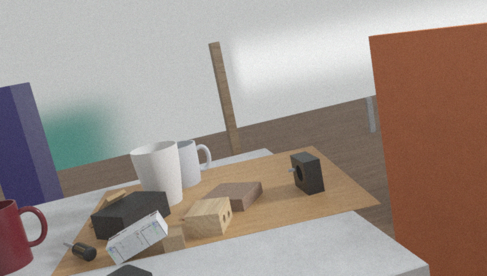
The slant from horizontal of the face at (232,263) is 0°.
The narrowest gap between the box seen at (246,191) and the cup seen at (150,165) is 7.6 centimeters.
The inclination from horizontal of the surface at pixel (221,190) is 0°.
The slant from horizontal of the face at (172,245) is 90°.
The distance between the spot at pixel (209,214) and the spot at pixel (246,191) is 12.7 centimeters.
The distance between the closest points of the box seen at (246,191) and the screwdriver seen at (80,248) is 19.7 centimeters.
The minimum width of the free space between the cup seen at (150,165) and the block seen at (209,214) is 11.7 centimeters.
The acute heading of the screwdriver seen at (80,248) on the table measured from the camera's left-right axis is 44°.
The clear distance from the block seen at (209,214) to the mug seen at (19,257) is 25.3 centimeters.
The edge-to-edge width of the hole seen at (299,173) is 3.1 centimeters.
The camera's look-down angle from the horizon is 12°.
